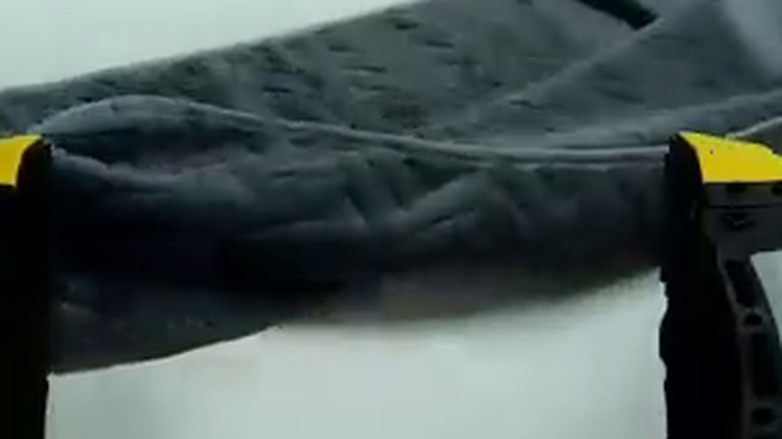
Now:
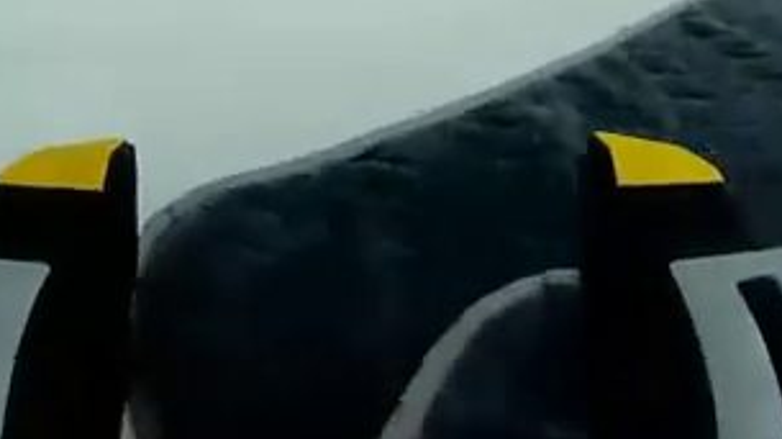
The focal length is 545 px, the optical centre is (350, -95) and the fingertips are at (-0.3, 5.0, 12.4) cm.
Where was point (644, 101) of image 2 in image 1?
[314, 68]
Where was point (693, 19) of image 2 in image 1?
[399, 15]
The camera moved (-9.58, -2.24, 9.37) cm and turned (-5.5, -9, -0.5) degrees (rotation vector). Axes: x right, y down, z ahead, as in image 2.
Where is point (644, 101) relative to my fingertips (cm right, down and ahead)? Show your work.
Same point in image 1: (314, 68)
Lens distortion: too large to triangulate
Depth ≈ 19.0 cm
Right of the camera ≈ 12.1 cm
Down from the camera ≈ 8.0 cm
From the fingertips = (right, down, depth) - fingertips = (12.1, 8.0, 19.0) - (-0.3, 5.0, 12.4) = (12.4, 3.0, 6.6) cm
If I closed now, would that point be between the fingertips? no
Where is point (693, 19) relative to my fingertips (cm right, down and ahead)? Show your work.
Same point in image 1: (399, 15)
Lens distortion: too large to triangulate
Depth ≈ 23.7 cm
Right of the camera ≈ 17.8 cm
Down from the camera ≈ 5.9 cm
From the fingertips = (right, down, depth) - fingertips = (17.8, 5.9, 23.7) - (-0.3, 5.0, 12.4) = (18.1, 0.9, 11.3) cm
If I closed now, would that point be between the fingertips? no
